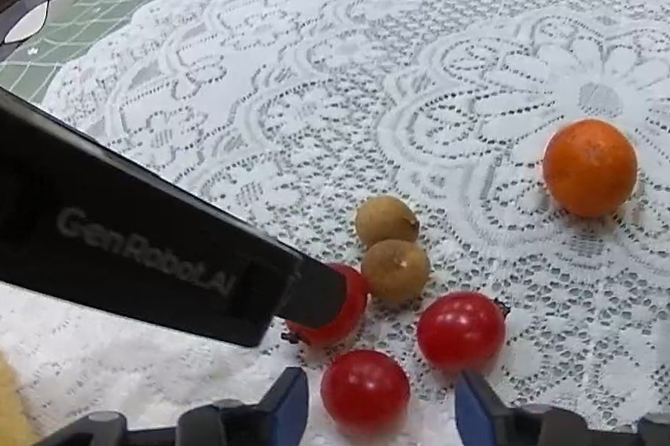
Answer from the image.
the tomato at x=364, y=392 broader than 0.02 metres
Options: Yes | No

Yes

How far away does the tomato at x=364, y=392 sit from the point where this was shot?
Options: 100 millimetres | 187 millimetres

187 millimetres

